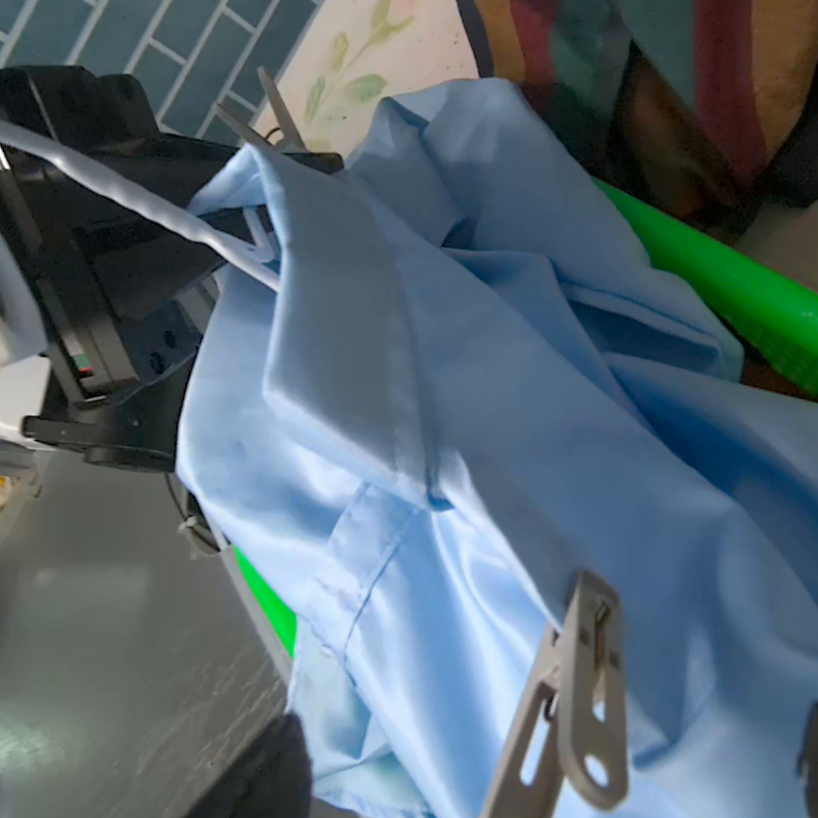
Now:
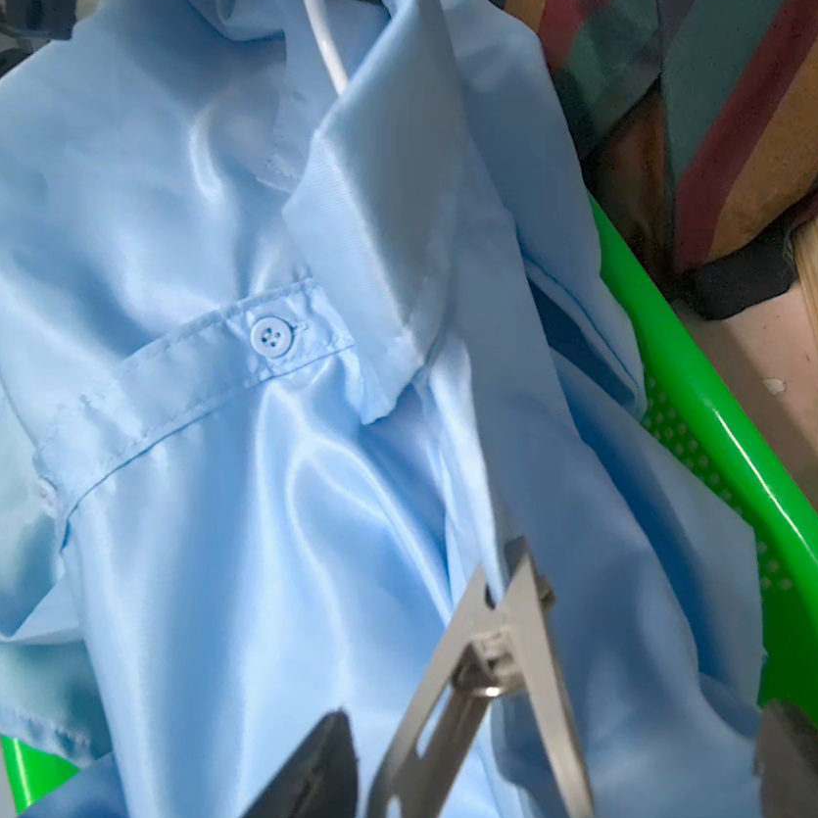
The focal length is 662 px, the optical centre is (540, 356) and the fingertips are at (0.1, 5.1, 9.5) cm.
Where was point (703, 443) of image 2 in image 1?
[815, 353]
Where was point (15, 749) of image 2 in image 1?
out of view
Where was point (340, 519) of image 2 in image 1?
[510, 587]
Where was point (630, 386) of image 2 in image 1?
[711, 344]
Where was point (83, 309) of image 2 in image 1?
[295, 516]
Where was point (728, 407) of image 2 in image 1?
out of view
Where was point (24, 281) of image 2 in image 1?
[256, 517]
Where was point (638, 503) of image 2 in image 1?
[741, 458]
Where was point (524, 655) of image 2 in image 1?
[563, 680]
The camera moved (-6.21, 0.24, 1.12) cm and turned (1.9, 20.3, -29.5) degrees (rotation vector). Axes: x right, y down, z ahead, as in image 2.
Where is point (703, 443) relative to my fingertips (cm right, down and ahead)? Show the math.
Same point in image 1: (815, 353)
Lens distortion: small
With the camera's turn undone = (815, 353) rotated by (-1.9, -20.3, 29.5) degrees = (539, 443)
Parallax in x = 539 − 703 = -164 px
Pixels from centre = 539 − 540 = -1 px
Depth = (focal length × move right − pixels from centre × move ahead) ÷ parallax = (662 × (-6.21) − (-1) × 1.12) ÷ (-164) = (-4111.02 − (-1.12)) ÷ (-164) = -4109.9 ÷ (-164) = 25.1 cm
Right of the camera ≈ 6.2 cm
Down from the camera ≈ 3.0 cm
Offset = (right, down, depth) − fingertips = (6.2, 3.0, 25.1) − (0.1, 5.1, 9.5) = (6.1, -2.1, 15.6) cm
Between the fingers? no
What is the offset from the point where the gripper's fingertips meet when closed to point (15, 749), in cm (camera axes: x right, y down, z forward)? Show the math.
Same point in image 1: out of view, so can't triangulate
Depth ≈ 20.9 cm
Right of the camera ≈ -16.7 cm
Down from the camera ≈ 11.6 cm
Offset = (right, down, depth) − fingertips = (-16.7, 11.6, 20.9) − (0.1, 5.1, 9.5) = (-16.8, 6.5, 11.4) cm
Between the fingers? no
